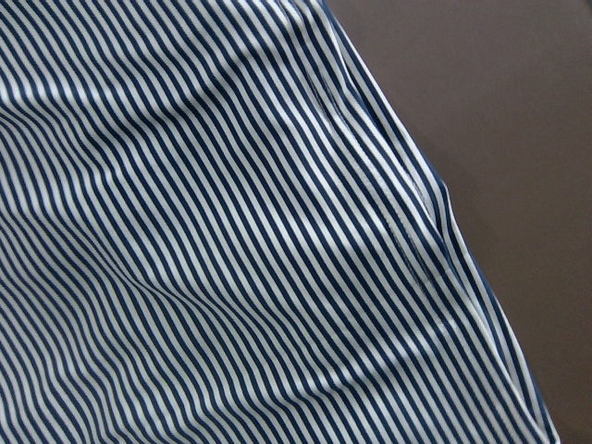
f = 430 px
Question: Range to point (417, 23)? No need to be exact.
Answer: 234 mm

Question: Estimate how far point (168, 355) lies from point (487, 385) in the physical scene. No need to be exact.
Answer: 195 mm

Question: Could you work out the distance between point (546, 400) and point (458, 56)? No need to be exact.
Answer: 203 mm

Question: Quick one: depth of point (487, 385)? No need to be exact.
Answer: 251 mm

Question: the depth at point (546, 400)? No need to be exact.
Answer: 247 mm

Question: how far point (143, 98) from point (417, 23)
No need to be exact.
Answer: 162 mm

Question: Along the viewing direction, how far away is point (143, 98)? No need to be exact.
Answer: 254 mm

